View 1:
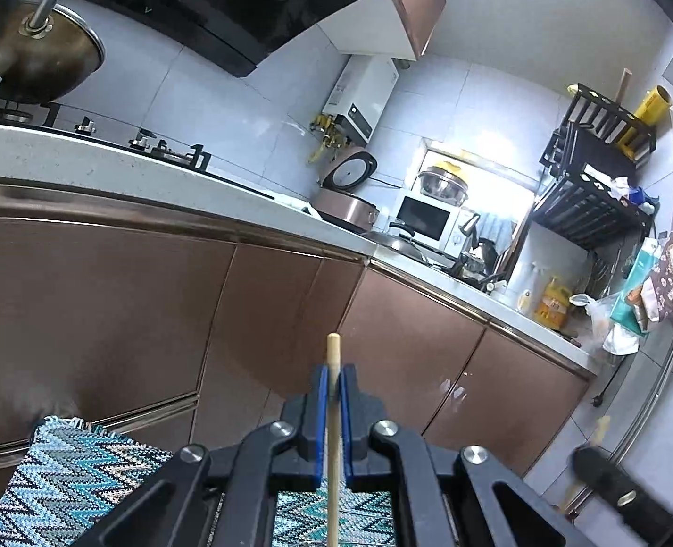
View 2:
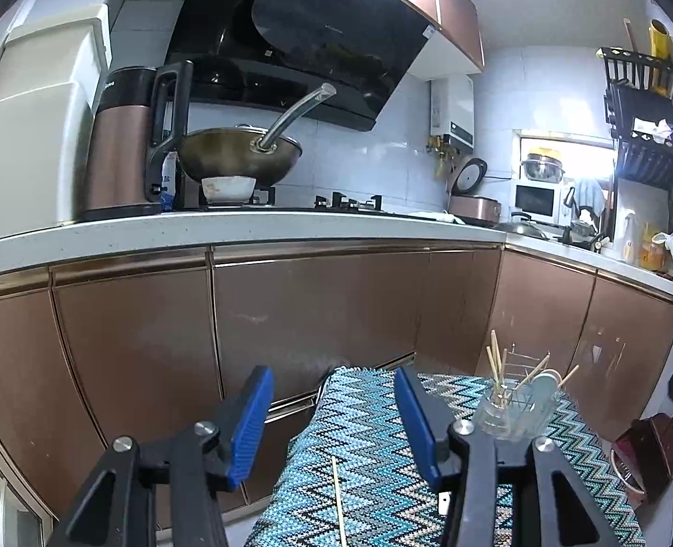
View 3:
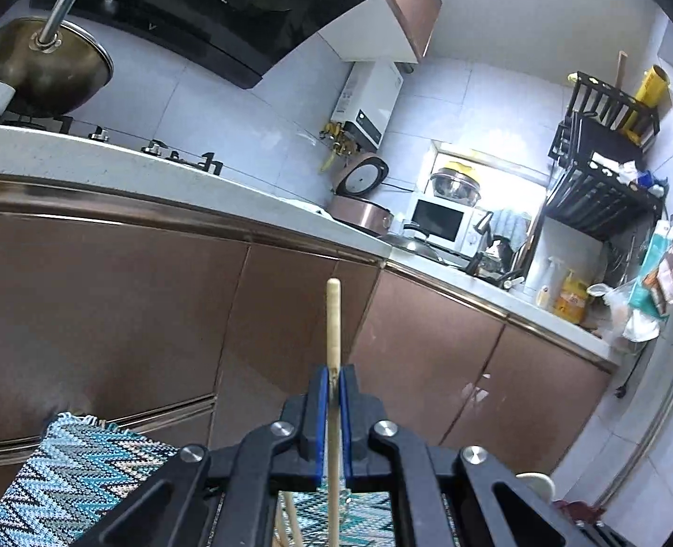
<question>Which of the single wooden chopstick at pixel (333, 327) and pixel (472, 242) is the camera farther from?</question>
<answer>pixel (472, 242)</answer>
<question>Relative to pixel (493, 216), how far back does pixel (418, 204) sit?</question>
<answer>approx. 16.2 inches</answer>
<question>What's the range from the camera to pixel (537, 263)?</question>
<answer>approx. 45.9 inches</answer>
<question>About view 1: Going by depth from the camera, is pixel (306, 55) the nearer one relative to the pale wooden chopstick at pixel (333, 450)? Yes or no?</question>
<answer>no</answer>
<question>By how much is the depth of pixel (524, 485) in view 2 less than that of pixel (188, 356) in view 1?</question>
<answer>14.8 inches</answer>
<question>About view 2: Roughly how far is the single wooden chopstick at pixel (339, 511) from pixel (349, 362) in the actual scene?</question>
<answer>approx. 15.5 inches</answer>
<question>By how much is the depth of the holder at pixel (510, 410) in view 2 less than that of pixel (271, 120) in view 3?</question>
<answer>26.3 inches</answer>
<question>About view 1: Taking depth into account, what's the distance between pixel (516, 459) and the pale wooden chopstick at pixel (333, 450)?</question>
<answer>approx. 40.9 inches</answer>
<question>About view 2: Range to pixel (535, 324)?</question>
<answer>approx. 39.9 inches</answer>
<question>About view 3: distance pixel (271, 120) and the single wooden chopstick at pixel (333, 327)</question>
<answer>approx. 44.6 inches</answer>
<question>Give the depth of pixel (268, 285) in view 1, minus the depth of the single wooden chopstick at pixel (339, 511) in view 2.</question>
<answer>11.0 inches</answer>
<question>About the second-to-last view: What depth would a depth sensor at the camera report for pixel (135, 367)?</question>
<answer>approx. 14.1 inches</answer>
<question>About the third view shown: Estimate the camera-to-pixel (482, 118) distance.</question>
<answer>approx. 52.1 inches</answer>
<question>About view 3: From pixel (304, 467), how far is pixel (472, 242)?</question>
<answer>approx. 55.1 inches</answer>
